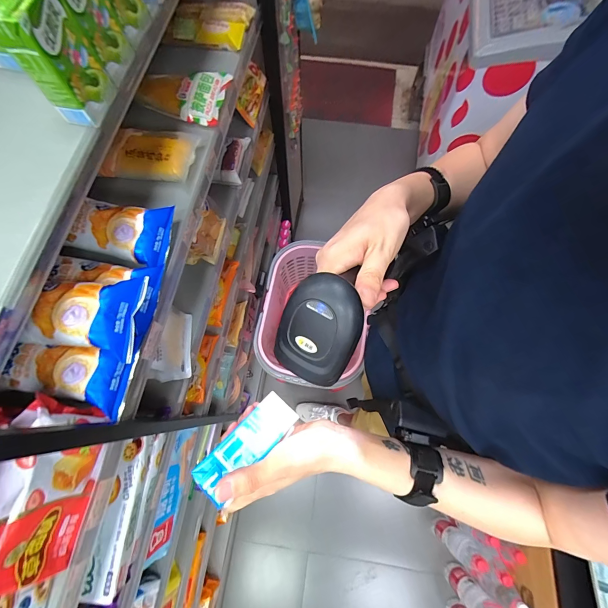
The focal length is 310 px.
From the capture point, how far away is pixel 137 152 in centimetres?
51.6

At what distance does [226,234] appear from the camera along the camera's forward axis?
0.715 meters

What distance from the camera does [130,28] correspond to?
38.5 cm

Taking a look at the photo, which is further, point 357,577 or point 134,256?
point 357,577

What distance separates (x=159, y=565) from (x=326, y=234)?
1950 millimetres

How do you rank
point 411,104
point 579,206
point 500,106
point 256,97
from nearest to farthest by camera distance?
point 579,206 → point 256,97 → point 500,106 → point 411,104

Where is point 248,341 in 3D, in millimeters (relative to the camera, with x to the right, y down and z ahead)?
(-211, 144, 1168)

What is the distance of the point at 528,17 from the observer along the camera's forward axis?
114.3 centimetres

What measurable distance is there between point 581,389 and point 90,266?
54.9 centimetres

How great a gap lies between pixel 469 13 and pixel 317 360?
189.2 centimetres

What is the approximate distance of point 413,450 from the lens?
33.8cm

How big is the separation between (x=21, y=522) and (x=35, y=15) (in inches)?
18.96

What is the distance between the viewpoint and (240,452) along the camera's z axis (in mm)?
292

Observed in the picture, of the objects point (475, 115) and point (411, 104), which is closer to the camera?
point (475, 115)

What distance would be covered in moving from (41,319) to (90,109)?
248mm

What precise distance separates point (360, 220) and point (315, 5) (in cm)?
88.8

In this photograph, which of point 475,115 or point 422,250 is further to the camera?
point 475,115

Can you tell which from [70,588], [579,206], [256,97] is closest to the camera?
[579,206]

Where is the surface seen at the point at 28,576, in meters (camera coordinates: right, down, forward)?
(-0.284, 0.281, 0.316)

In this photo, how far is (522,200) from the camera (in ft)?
0.748

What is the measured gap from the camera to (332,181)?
198.7 cm

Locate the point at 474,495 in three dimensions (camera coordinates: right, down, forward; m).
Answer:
(0.179, 0.201, 0.321)

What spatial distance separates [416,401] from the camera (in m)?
0.434
